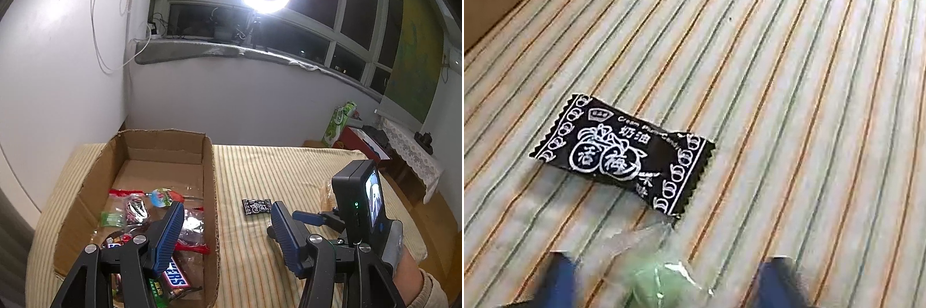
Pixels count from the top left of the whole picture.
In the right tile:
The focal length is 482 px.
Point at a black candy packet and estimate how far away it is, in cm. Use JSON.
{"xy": [624, 154], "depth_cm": 13.6}
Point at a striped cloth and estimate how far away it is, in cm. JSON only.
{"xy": [893, 40], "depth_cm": 17.1}
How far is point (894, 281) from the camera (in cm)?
11.7
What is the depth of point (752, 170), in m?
0.141
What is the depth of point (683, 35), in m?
0.177
